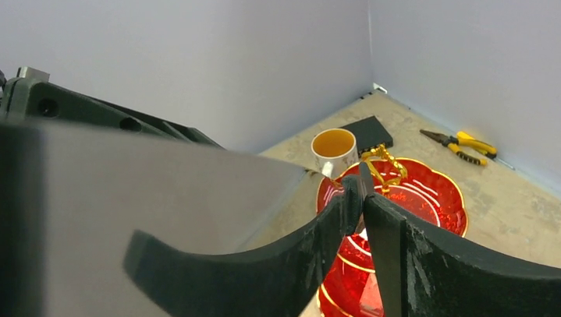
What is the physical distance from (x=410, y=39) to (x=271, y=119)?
0.383m

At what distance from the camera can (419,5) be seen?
2.383 ft

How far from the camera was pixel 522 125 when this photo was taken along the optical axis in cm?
63.4

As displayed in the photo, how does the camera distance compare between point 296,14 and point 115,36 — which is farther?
point 296,14

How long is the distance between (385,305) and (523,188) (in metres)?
0.647

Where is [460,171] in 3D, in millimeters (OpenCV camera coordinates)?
(366, 27, 685)

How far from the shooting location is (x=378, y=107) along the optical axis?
90.9 centimetres

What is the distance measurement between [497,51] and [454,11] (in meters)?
0.115

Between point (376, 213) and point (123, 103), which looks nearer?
point (376, 213)

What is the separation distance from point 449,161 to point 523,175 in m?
0.131

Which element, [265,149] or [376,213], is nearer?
[376,213]

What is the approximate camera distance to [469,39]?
0.655 m

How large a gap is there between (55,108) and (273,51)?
2.284 ft

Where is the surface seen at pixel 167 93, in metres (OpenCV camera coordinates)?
(-0.243, -0.141, 0.729)

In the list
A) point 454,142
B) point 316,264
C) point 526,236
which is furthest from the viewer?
point 454,142

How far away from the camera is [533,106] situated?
599 millimetres

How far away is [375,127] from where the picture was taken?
81.8cm

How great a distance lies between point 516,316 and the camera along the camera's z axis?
0.056 metres

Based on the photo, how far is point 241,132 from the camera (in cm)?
86.3

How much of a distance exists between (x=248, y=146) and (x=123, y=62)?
14.14 inches

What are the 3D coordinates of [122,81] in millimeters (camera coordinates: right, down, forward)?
(-315, -154, 676)

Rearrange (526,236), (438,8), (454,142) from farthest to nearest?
1. (454,142)
2. (438,8)
3. (526,236)

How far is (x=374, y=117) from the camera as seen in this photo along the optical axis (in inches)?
33.35
